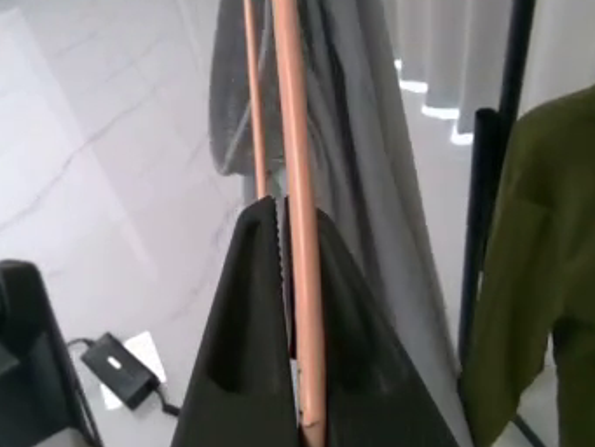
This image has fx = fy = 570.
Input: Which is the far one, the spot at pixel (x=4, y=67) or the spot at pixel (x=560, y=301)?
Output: the spot at pixel (x=4, y=67)
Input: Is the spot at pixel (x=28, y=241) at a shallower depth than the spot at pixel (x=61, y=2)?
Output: yes
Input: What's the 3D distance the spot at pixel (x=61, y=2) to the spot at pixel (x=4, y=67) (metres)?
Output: 0.65 metres
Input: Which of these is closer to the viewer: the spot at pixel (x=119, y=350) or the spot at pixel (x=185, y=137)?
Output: the spot at pixel (x=119, y=350)
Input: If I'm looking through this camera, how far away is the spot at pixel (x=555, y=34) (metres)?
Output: 1.38 metres
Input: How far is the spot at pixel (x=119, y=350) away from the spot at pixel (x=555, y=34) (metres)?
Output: 1.30 metres
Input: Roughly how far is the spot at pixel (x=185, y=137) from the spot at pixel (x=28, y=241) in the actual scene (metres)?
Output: 0.65 metres
